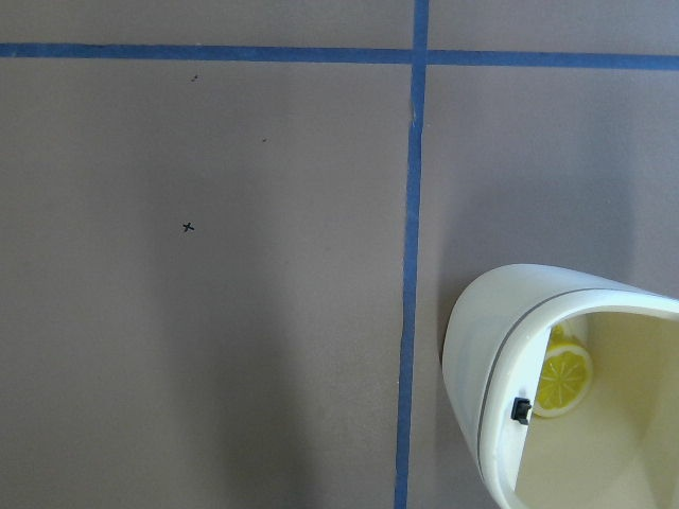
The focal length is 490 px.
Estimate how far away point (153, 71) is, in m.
0.35
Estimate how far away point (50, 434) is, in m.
0.39
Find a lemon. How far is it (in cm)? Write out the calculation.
Location: (564, 384)
Endpoints: (557, 415), (575, 336)
Apparent size = √((575 - 557)² + (415 - 336)²) = 81 px
Real size ≈ 6.2 cm
Distance from the camera = focal length × real size / apparent size = 490 × 6.2 / 81 = 37.5 cm
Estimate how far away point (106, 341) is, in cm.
37.7
